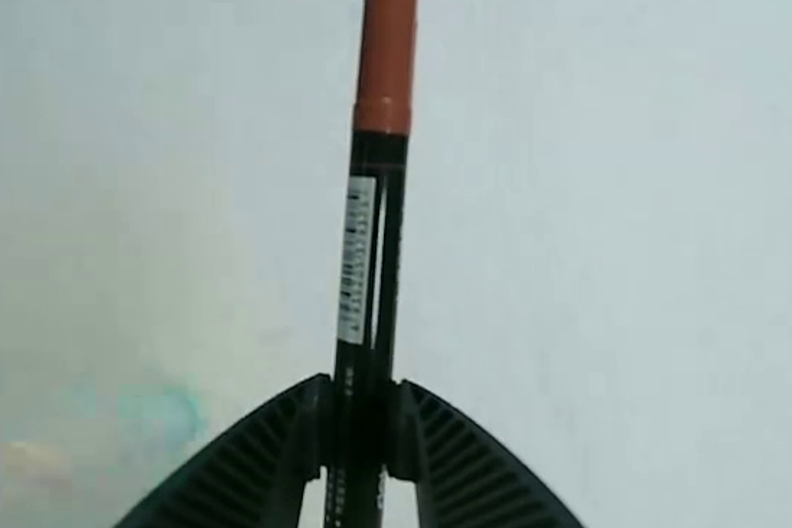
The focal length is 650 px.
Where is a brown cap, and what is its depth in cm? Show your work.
Position in the image: (390, 18)
Endpoints: (361, 51), (413, 54)
Span in pixels = √((413 - 361)² + (54 - 51)²) = 52 px
True span ≈ 1.1 cm
Depth = focal length · true span / span in pixels = 650 · 1.1 / 52 = 13.8 cm
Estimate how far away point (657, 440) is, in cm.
30.6
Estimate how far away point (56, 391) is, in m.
0.313
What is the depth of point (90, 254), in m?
0.319
